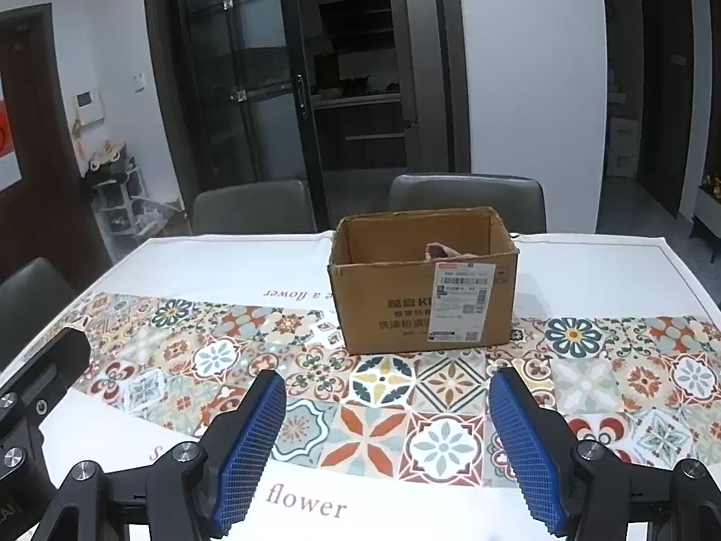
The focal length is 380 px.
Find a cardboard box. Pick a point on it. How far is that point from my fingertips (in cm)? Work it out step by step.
Where the fingertips would meet: at (389, 378), depth ~ 12.9 cm
Cardboard box: at (392, 306), depth ~ 48.2 cm
Ahead = object depth - fingertip depth = 48.2 - 12.9 = 35.3 cm
Right of the fingertips ~ 0.7 cm
Down from the fingertips ~ 0.5 cm
Straight-line distance = sqrt(ahead**2 + right**2 + down**2) = sqrt(35.3**2 + 0.7**2 + 0.5**2) = 35.3 cm
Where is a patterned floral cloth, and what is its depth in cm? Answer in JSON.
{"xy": [660, 390], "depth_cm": 39.4}
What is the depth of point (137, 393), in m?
0.486
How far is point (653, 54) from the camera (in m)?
2.298
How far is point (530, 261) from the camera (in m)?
0.702
